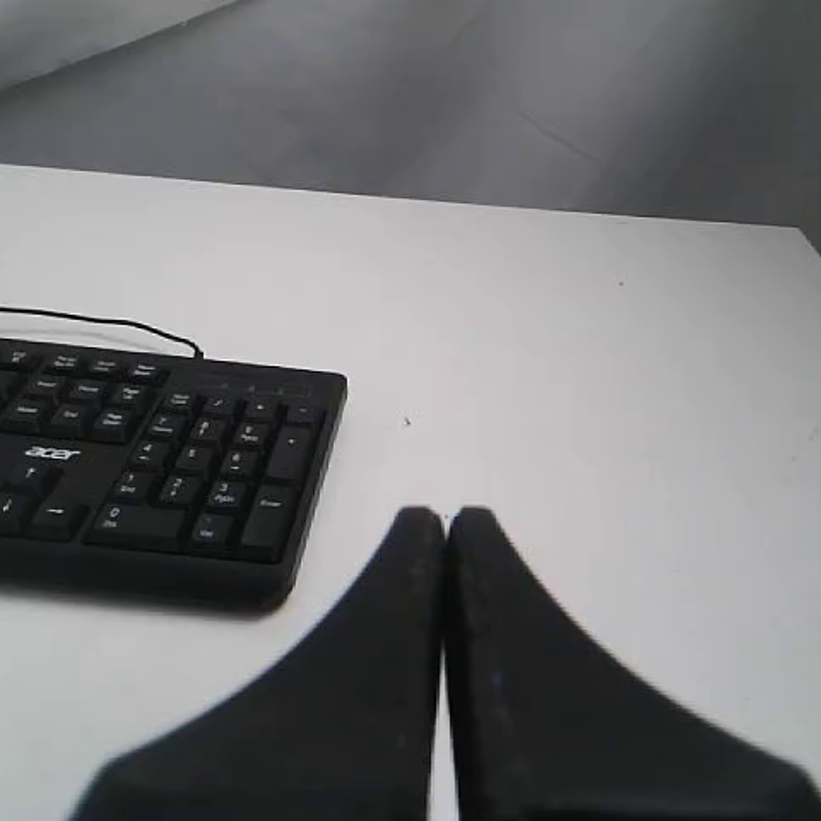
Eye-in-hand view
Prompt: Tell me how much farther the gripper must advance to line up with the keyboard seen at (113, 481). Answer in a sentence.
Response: The gripper's remaining advance to be level with the keyboard seen at (113, 481) is 21.5cm.

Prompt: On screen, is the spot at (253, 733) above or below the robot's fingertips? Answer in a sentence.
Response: The spot at (253, 733) appears below the robot's fingertips in the picture.

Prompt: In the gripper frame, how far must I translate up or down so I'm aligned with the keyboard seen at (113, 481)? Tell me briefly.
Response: It's 9.1cm down in the gripper's frame.

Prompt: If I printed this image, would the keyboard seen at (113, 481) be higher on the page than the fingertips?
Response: Yes.

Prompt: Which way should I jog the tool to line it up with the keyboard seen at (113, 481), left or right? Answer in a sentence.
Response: To bring the tool in line with the keyboard seen at (113, 481), nudge it left.

